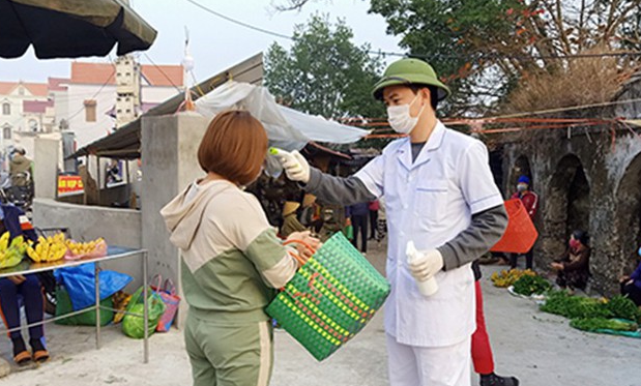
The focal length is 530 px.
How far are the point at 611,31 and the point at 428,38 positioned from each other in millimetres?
4160

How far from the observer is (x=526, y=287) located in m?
7.60

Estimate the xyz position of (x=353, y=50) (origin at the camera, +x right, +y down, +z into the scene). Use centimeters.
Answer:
(193, -832, 3057)

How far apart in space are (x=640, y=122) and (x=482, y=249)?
4752mm

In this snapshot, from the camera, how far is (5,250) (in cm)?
383

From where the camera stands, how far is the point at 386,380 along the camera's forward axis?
414 cm

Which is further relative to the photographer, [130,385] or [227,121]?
[130,385]

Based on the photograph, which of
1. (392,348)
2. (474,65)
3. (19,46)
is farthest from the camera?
(474,65)

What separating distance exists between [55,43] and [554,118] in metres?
7.24

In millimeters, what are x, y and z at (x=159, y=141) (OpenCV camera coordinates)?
(-1657, -535, 5445)

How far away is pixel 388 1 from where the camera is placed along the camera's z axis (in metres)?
11.2

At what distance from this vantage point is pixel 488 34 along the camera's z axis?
10.1m

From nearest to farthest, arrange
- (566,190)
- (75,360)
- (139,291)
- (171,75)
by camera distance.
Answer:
(75,360), (139,291), (566,190), (171,75)

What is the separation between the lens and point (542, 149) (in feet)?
30.1

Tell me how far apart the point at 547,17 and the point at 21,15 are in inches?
451

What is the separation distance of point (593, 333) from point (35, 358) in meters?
5.50

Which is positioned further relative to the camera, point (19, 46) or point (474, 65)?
point (474, 65)

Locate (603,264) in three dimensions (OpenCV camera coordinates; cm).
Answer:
(389, 98, 719)

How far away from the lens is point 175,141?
17.1ft

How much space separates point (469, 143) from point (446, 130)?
0.16 meters

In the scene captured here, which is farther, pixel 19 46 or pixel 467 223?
pixel 19 46

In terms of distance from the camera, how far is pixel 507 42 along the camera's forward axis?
10.7 m

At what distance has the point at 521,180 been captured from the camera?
9.31m
